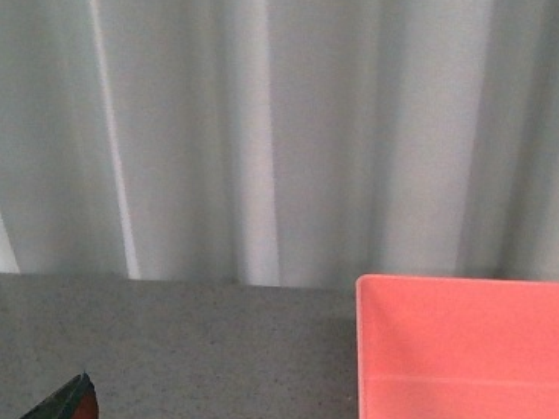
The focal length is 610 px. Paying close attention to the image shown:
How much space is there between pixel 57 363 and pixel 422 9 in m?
0.465

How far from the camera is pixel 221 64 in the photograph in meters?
0.602

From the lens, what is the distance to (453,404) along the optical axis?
19.75 inches

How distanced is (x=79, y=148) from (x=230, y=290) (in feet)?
0.733

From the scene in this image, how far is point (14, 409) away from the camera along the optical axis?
1.671 ft

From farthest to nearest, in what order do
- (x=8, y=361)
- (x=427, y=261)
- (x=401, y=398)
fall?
(x=427, y=261), (x=8, y=361), (x=401, y=398)

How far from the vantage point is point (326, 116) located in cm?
61.0

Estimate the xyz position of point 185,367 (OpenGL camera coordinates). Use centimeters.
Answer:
(-8.7, -14.6, -55.1)

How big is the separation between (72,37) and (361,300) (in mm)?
373

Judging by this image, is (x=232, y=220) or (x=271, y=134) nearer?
(x=271, y=134)

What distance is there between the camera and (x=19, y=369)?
0.555m

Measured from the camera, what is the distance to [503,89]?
58.7 centimetres

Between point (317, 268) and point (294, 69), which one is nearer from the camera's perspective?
point (294, 69)

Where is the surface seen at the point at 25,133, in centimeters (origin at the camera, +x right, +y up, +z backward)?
(-26.7, 7.9, -64.7)

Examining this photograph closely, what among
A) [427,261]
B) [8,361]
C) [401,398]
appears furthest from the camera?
[427,261]

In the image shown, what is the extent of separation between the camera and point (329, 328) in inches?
23.65

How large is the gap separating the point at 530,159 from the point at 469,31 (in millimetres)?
158

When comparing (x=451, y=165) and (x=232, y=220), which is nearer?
(x=451, y=165)

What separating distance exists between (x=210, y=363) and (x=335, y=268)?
7.86 inches

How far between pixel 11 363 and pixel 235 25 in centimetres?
38.0

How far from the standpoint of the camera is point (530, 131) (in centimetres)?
61.1

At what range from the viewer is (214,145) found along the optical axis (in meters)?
0.647

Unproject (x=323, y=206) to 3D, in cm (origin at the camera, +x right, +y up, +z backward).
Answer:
(4.7, 0.3, -65.4)
